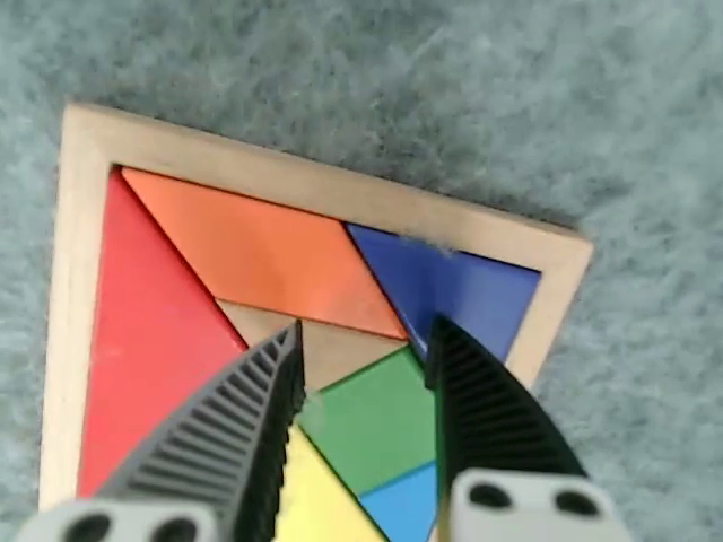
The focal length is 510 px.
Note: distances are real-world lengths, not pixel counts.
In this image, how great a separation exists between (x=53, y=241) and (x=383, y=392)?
90 mm

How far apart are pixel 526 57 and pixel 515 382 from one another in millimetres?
70

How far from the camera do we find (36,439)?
14.7cm

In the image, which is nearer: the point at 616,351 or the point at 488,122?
the point at 488,122

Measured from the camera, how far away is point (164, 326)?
124 mm

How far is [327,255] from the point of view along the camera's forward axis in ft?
0.39

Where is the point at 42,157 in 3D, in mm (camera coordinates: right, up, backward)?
(-73, 27, -118)

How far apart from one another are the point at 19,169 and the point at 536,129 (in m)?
0.12

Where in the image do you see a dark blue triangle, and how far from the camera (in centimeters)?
[463, 288], 12.4 centimeters

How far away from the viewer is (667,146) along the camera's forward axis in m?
0.12

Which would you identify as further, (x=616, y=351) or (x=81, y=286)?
(x=616, y=351)

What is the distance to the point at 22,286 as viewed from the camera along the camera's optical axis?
0.13 meters

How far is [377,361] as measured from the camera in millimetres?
130

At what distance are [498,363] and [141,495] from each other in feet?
0.23

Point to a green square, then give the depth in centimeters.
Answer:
(373, 424), 13.6 centimeters

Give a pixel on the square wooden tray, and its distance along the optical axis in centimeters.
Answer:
(304,174), 11.2 centimeters

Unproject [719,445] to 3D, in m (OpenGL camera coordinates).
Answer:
(0.110, -0.052, -0.155)

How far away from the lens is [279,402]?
0.10 m

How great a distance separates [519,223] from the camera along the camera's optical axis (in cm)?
12.0

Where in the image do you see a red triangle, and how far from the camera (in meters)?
(142, 339), 0.125 meters
